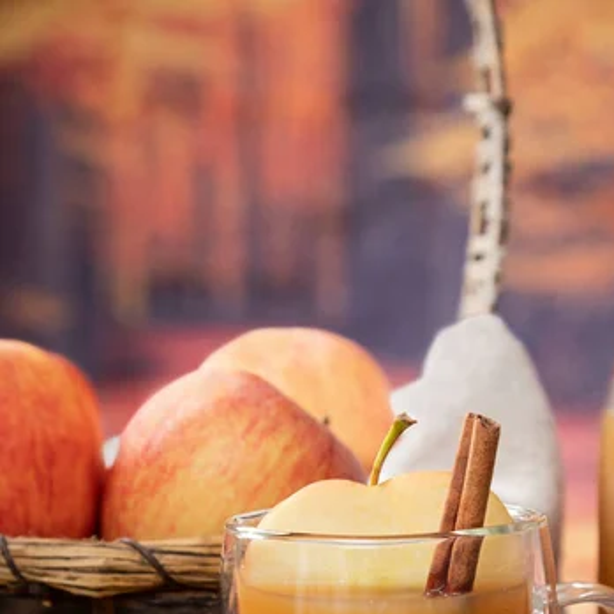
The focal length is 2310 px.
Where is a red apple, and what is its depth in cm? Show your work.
Pixel: (214, 457)
Edge pixels: (104, 491), (323, 426)
Size in pixels = √((323 − 104)² + (491 − 426)²) = 228 px
Real size ≈ 6.9 cm
Depth = focal length × real size / size in pixels = 2310 × 6.9 / 228 = 69.9 cm
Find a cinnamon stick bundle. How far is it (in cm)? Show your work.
Pixel: (464, 507)
Edge pixels: (447, 593), (484, 417)
Size in pixels = √((484 − 447)² + (593 − 417)²) = 180 px
Real size ≈ 4.6 cm
Depth = focal length × real size / size in pixels = 2310 × 4.6 / 180 = 59.0 cm
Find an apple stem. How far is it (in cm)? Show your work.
Pixel: (389, 445)
Edge pixels: (369, 484), (406, 413)
Size in pixels = √((406 − 369)² + (484 − 413)²) = 80 px
Real size ≈ 2.1 cm
Depth = focal length × real size / size in pixels = 2310 × 2.1 / 80 = 60.6 cm
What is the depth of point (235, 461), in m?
0.695
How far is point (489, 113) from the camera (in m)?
0.766
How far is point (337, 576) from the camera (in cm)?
58.5
